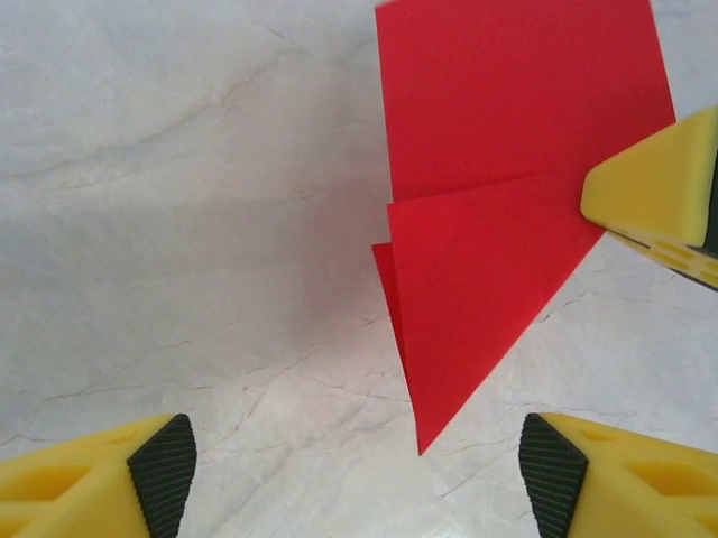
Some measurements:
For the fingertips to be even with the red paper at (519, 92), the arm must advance 91 millimetres.
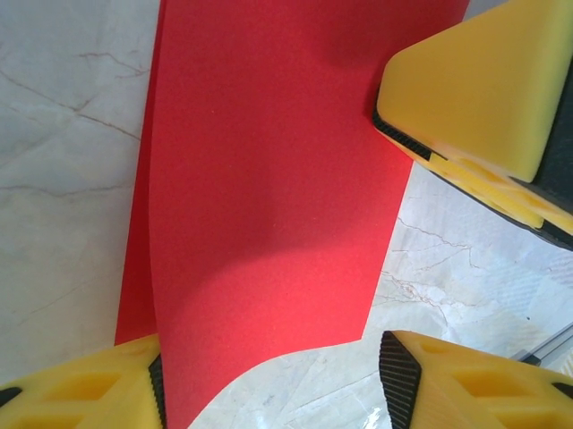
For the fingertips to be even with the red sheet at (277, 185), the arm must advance 25 millimetres.
